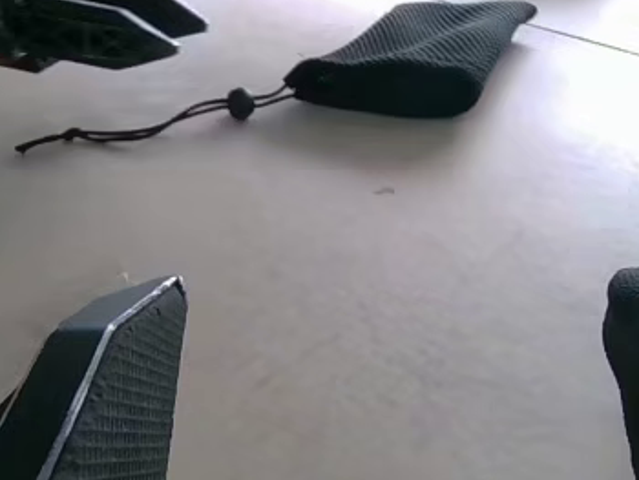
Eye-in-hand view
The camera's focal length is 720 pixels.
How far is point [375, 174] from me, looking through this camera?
Roughly 345mm from the viewpoint.
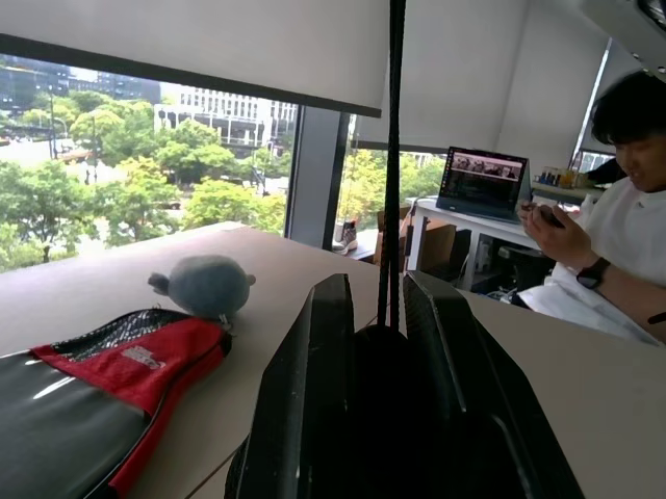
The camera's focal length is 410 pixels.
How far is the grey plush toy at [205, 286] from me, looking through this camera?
Roughly 404mm from the viewpoint.
